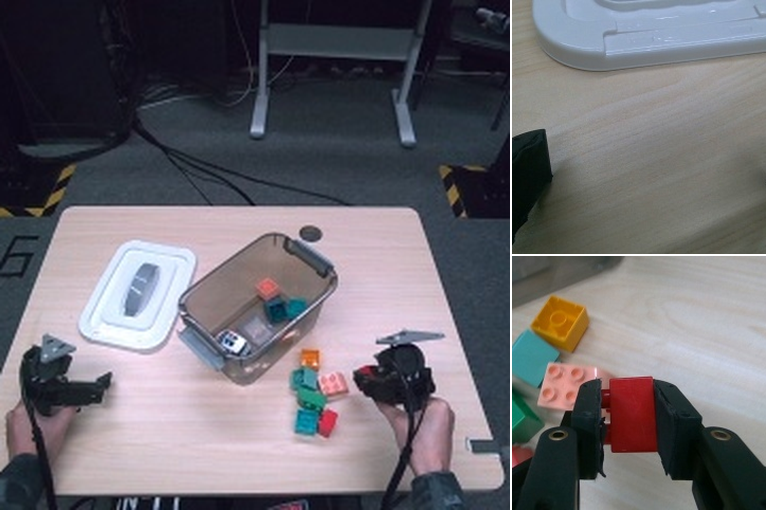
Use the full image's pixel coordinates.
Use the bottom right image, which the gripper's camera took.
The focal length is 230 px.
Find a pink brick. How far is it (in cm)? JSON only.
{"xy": [564, 384], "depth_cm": 15.3}
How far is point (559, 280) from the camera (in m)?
0.207
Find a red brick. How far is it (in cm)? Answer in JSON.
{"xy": [633, 413], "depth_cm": 10.0}
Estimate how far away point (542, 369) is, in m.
0.164
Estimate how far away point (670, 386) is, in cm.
10.2
